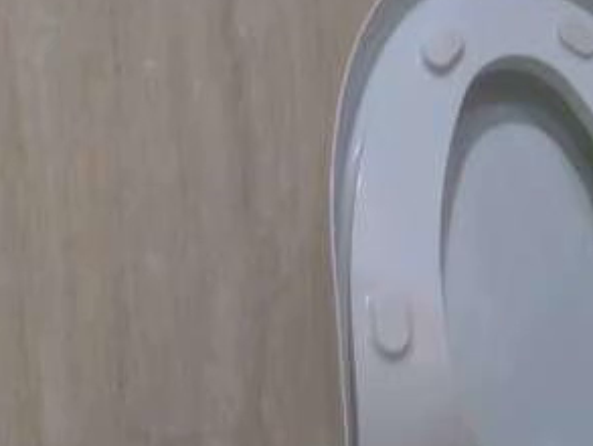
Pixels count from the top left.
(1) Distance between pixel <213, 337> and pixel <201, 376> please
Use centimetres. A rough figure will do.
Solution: I get 4 cm.
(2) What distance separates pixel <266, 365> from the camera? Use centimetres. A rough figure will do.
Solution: 88 cm.
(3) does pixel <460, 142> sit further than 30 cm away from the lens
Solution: Yes
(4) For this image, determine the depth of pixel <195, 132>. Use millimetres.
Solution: Somewhere near 900 mm.
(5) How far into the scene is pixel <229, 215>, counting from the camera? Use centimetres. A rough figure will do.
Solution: 90 cm.
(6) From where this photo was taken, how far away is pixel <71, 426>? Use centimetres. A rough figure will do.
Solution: 83 cm or so.
